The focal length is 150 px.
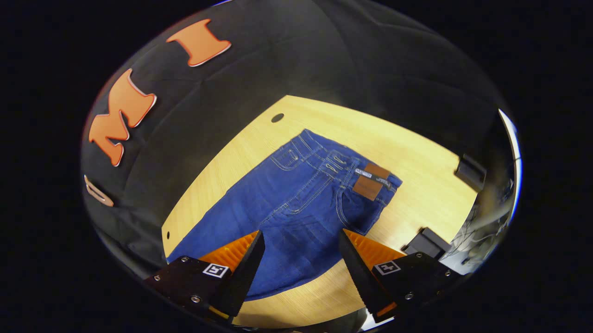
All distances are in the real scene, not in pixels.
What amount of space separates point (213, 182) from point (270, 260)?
35.4 cm

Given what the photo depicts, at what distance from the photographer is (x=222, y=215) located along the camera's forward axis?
323 millimetres

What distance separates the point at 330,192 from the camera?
0.236 m

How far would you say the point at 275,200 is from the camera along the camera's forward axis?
28.2cm

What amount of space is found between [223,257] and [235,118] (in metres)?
0.547

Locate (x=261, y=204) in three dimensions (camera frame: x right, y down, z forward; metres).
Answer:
(-0.074, 0.081, 0.290)

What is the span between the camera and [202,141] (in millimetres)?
466

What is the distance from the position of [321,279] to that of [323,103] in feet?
1.639

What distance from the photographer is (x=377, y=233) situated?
179 millimetres

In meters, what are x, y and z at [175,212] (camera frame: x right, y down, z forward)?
(-0.578, 0.225, 0.490)

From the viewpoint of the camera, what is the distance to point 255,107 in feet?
1.723

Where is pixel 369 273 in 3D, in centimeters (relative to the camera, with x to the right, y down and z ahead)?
(4.3, 7.1, 6.0)

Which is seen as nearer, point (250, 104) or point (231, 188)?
point (231, 188)

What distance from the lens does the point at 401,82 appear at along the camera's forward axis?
40.0 centimetres

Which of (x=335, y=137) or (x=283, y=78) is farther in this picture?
(x=283, y=78)

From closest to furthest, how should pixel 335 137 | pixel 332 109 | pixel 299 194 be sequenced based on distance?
pixel 299 194 < pixel 335 137 < pixel 332 109

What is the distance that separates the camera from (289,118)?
449mm

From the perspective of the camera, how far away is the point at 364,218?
18.8cm

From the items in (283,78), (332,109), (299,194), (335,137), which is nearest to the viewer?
(299,194)

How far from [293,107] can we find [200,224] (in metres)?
0.537

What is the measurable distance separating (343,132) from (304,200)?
192 millimetres

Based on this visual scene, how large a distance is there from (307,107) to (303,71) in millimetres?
247

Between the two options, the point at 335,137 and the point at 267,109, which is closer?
the point at 335,137
